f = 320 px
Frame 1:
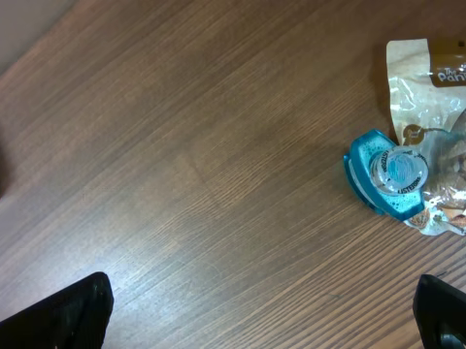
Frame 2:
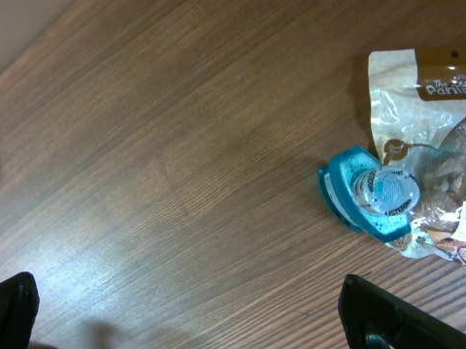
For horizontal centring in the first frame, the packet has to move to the left.
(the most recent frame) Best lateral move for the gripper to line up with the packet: right.
